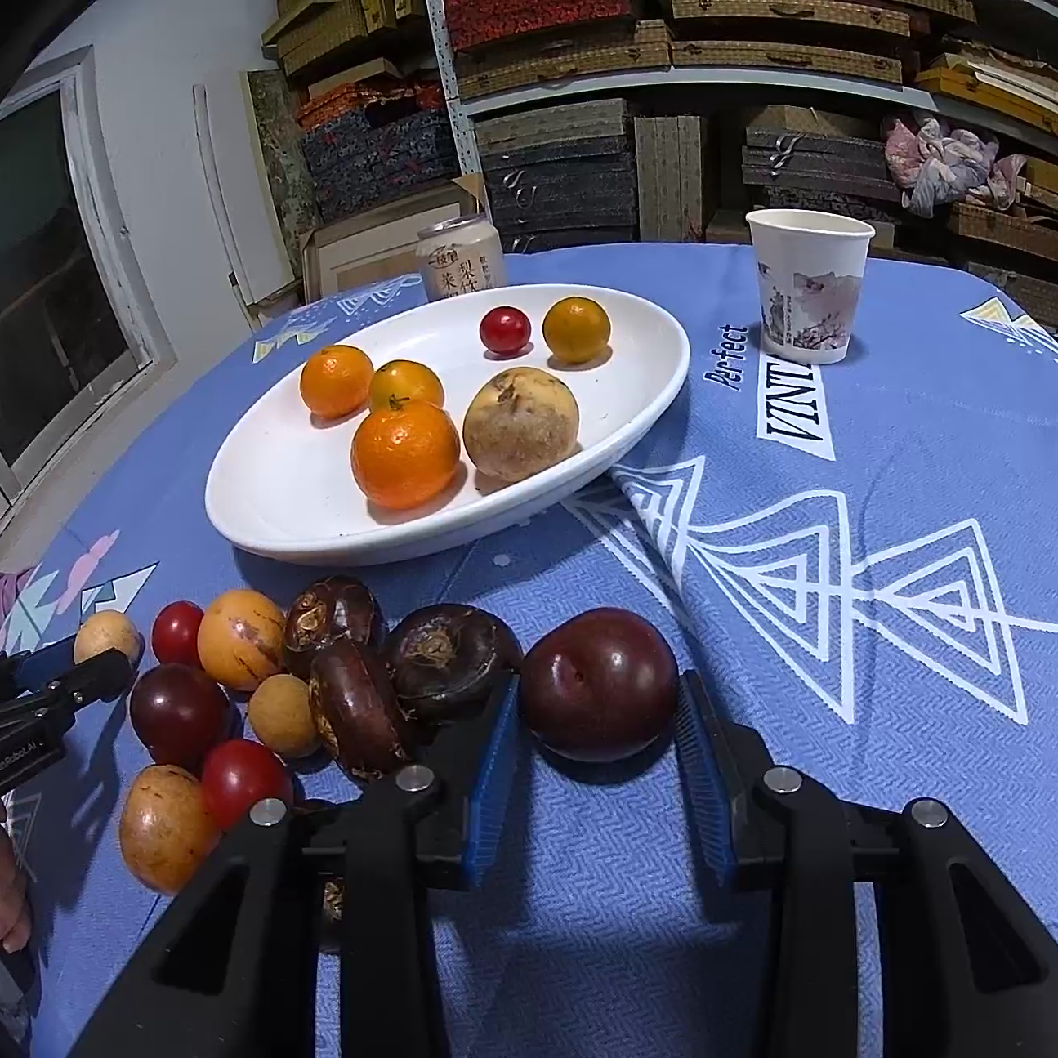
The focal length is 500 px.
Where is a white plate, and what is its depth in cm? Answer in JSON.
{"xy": [282, 492], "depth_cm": 22.3}
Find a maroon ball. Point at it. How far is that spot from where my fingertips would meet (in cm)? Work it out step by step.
Where the fingertips would meet: at (605, 696), depth ≈ 12.9 cm
Maroon ball: at (600, 676), depth ≈ 11.4 cm
Ahead = object depth - fingertip depth = 11.4 - 12.9 = -1.5 cm
Right of the fingertips ≈ -0.1 cm
Down from the fingertips ≈ -0.9 cm
Distance = √(ahead² + right² + down²) = √((-1.5)² + (-0.1)² + (-0.9)²) = 1.8 cm
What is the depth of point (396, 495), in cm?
18.3
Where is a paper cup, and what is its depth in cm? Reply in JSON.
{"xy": [809, 252], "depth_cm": 20.7}
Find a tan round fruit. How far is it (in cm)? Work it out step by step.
Position in the image: (523, 421)
Edges: (466, 449), (573, 395)
Span in the image = √((573 - 466)² + (449 - 395)²) = 120 px
Actual span ≈ 4.5 cm
Distance = focal length · actual span / span in the image = 500 · 4.5 / 120 = 18.8 cm
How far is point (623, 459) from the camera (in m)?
0.21
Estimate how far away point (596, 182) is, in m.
1.00
